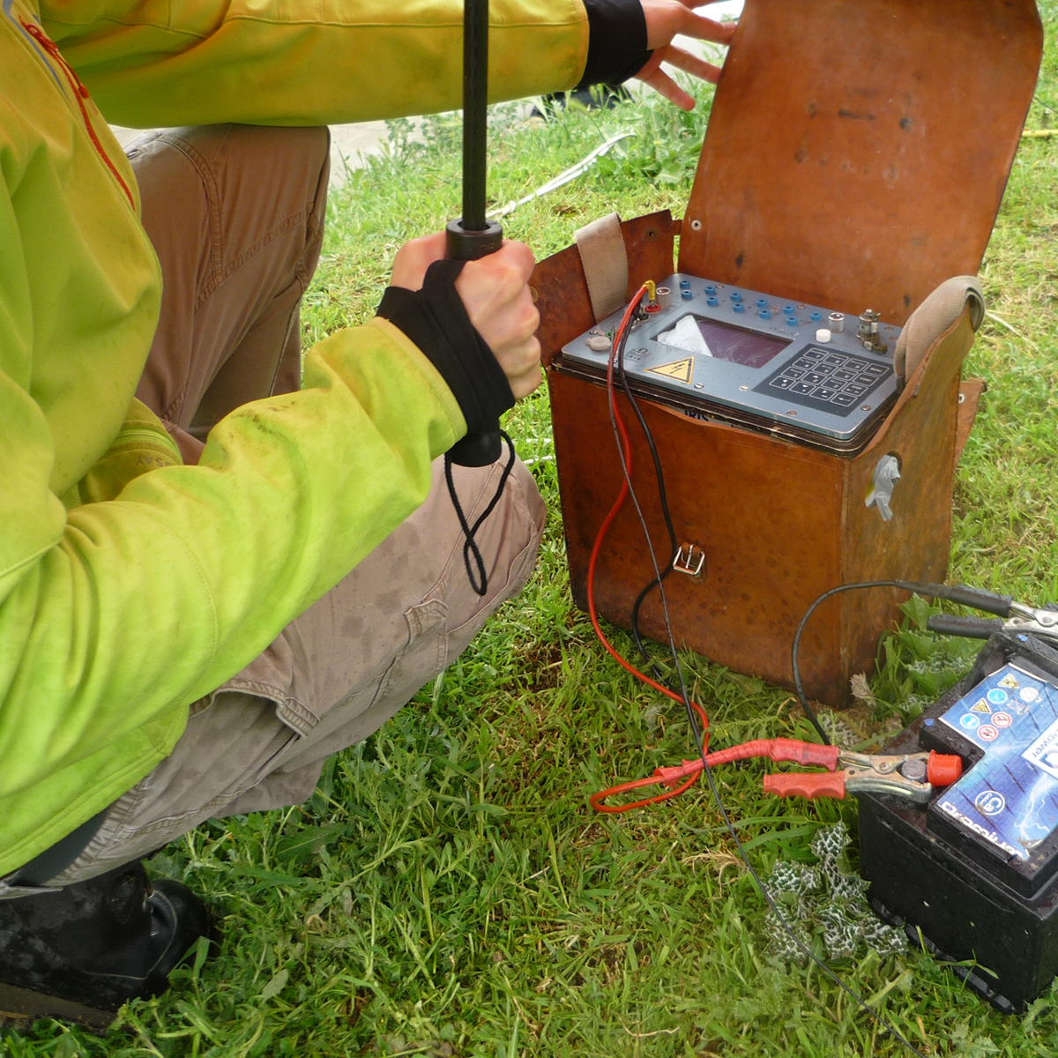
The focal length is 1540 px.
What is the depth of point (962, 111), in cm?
122.2
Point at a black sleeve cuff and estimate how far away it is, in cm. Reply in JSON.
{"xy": [451, 344], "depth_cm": 99.2}
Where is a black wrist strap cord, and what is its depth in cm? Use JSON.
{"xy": [472, 529], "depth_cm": 119.5}
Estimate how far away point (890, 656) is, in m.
1.29
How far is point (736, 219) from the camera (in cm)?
135.8
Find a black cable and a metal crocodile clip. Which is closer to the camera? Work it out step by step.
Black cable: pixel (665, 513), depth ≈ 128.2 cm
Metal crocodile clip: pixel (872, 777), depth ≈ 109.6 cm
Depths: 109.6 < 128.2
Answer: metal crocodile clip
